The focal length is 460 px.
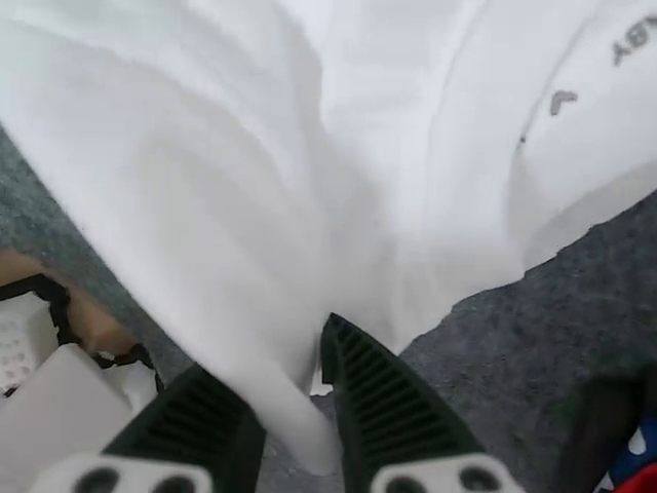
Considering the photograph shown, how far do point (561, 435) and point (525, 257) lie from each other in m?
0.09

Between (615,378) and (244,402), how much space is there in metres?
0.13

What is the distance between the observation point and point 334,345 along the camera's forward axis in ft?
0.39

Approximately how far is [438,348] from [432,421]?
89 millimetres

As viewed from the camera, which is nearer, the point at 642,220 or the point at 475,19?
the point at 475,19

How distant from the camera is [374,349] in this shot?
0.369 feet

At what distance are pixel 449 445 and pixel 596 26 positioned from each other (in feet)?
0.33

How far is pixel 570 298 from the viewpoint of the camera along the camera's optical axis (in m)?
0.15

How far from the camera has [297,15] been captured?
0.399ft

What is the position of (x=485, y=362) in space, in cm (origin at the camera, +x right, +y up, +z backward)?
(5.6, -4.3, -17.5)

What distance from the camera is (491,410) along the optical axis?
0.19 m

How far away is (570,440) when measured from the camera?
18.2 centimetres

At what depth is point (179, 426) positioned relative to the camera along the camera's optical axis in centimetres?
8.7

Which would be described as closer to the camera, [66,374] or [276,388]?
[276,388]

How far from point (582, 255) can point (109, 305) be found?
186mm

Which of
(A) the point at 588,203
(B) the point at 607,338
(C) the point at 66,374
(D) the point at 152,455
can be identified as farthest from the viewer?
(C) the point at 66,374

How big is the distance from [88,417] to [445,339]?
0.496ft

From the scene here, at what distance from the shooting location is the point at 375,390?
99 millimetres

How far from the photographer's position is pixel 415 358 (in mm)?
182

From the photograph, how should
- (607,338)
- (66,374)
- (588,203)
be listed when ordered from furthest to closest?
(66,374)
(607,338)
(588,203)

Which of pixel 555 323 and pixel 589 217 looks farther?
pixel 555 323

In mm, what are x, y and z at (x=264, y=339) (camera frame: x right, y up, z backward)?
(-19, -24, -120)

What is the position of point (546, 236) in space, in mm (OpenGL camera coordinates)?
(62, 3, -137)
